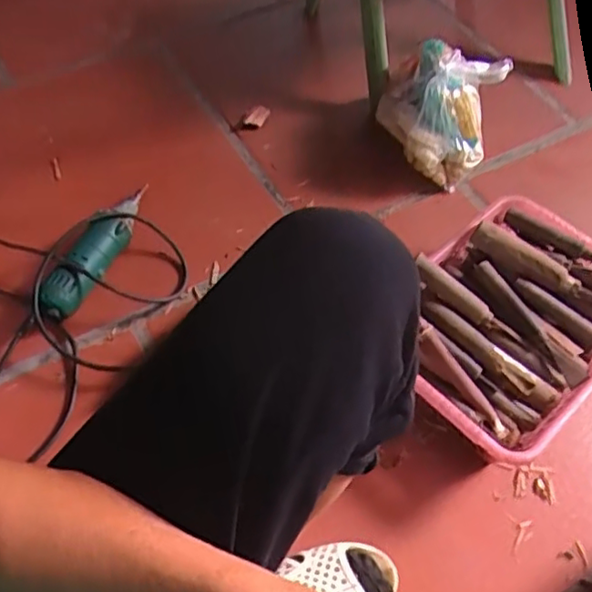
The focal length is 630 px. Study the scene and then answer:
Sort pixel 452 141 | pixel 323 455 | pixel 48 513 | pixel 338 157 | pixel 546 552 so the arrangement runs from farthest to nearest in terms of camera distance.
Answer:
pixel 338 157 → pixel 452 141 → pixel 546 552 → pixel 323 455 → pixel 48 513

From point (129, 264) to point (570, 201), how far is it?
65.4cm

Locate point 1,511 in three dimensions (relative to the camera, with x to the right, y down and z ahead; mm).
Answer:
(-156, 114, 331)

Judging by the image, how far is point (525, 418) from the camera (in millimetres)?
688

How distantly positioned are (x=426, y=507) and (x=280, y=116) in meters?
0.638

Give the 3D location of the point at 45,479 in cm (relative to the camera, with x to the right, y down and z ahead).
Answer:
(-14.1, 10.3, 35.2)

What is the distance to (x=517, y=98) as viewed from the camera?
1.055m

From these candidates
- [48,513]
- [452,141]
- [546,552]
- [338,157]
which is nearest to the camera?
[48,513]

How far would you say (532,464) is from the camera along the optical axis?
2.297ft

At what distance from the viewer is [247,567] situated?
322 millimetres

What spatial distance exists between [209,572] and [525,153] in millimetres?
874

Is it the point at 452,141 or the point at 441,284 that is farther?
the point at 452,141

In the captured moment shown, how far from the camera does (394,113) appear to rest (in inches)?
36.32

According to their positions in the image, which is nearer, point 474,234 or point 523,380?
point 523,380

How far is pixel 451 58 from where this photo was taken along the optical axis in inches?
35.73

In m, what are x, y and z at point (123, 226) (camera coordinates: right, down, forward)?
(-0.219, -0.088, 0.794)

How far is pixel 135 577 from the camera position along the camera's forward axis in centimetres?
32.1

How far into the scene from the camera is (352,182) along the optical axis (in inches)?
42.42

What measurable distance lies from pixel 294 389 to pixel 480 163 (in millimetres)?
711

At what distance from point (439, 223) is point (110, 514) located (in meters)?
0.734

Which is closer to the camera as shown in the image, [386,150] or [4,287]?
[4,287]

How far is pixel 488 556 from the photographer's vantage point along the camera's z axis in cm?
65.1

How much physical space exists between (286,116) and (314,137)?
0.058 metres
